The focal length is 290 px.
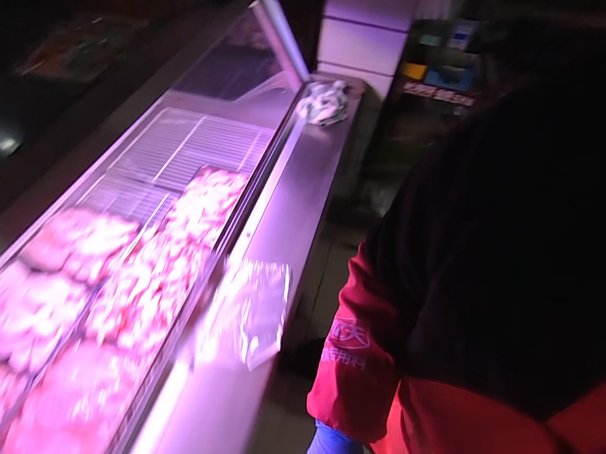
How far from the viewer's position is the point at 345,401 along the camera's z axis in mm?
320

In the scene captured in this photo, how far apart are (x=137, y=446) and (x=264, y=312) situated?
31.0 cm

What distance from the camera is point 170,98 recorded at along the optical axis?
1273 mm

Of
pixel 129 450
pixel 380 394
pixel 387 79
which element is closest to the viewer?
pixel 380 394

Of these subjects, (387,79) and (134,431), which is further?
(387,79)

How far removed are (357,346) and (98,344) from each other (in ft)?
2.520

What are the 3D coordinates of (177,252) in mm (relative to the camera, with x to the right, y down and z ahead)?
(-392, 81, 892)

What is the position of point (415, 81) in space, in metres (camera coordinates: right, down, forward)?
(0.429, -0.558, 1.144)

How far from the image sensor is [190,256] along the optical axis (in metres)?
0.920

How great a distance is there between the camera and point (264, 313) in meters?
0.626

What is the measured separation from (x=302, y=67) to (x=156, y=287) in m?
0.891

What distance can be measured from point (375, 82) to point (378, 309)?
101.6cm

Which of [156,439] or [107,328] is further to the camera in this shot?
[107,328]

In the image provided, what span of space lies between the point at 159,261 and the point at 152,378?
1.329 feet

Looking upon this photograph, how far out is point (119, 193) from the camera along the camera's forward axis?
1112mm

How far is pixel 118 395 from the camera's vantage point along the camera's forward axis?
71.0 centimetres

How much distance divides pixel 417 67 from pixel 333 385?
1.182m

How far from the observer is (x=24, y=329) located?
0.754 meters

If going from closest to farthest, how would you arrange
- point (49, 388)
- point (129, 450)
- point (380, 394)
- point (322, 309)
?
point (380, 394)
point (129, 450)
point (49, 388)
point (322, 309)

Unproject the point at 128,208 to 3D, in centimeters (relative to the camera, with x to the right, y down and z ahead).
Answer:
(-66.5, -7.1, 107.9)

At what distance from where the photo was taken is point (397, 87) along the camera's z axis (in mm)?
1151

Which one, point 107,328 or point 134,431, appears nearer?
point 134,431

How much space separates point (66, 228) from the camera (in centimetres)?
91.9
